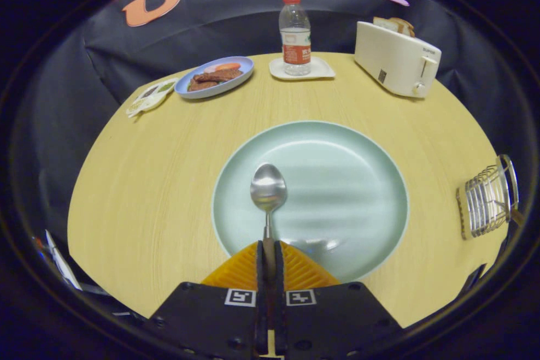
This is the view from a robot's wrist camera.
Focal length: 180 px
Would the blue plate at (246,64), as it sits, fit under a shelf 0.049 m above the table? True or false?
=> True
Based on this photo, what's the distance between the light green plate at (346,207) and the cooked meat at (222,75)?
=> About 0.385 m
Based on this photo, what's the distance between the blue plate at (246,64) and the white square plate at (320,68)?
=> About 0.188 m
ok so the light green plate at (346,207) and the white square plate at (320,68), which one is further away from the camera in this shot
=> The white square plate
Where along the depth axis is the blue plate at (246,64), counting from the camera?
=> About 0.382 m
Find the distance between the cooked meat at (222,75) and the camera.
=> About 0.339 m
